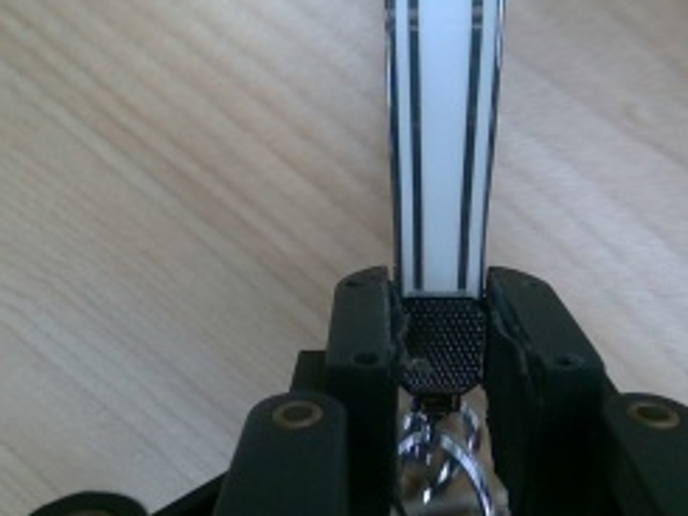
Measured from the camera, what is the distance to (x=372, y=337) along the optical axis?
0.263ft

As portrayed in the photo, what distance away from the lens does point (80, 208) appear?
5.11 inches

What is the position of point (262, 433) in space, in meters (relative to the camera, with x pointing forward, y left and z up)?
(0.067, 0.009, -0.019)

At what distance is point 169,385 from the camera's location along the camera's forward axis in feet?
0.425

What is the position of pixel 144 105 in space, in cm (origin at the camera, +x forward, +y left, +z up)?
(12.8, 4.0, 3.1)

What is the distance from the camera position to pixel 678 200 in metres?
0.119

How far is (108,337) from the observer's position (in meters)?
0.130

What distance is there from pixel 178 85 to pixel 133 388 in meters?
0.063

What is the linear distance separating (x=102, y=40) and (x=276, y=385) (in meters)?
0.078

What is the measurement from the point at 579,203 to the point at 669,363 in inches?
1.50

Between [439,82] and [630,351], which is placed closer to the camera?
[439,82]

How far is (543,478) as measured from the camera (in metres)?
0.073

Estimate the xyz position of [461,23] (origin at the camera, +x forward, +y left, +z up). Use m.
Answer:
(0.073, -0.014, 0.028)

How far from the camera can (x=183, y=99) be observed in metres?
0.127

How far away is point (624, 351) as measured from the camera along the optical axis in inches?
4.75

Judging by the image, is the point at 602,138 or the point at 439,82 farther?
the point at 602,138

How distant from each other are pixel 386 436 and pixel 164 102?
0.281ft

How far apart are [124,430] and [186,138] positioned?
0.062 m

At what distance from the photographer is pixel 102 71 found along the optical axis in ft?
0.421
